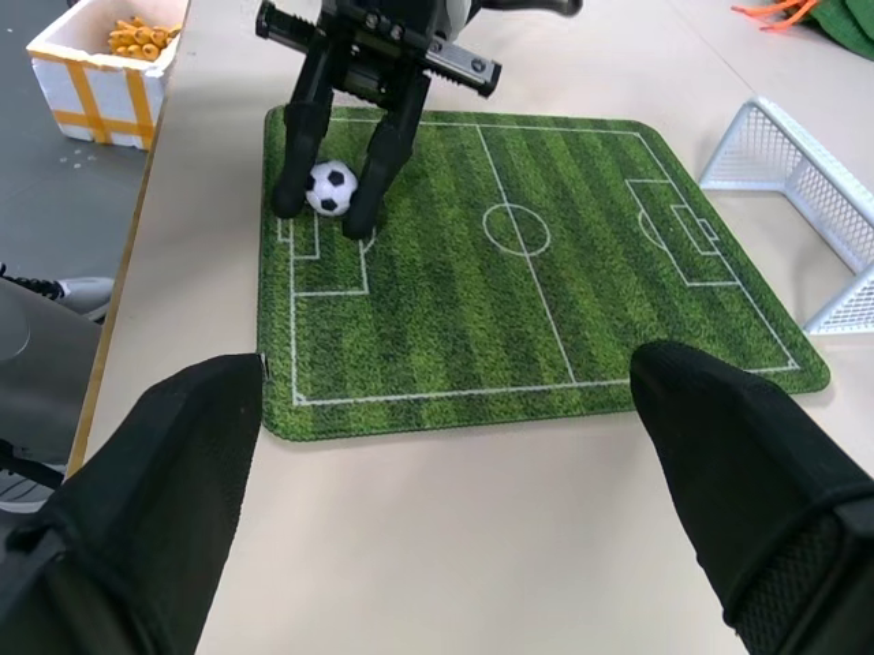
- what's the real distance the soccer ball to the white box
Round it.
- approximately 145 centimeters
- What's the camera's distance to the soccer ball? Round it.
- approximately 23 centimeters
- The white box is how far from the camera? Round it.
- approximately 131 centimeters
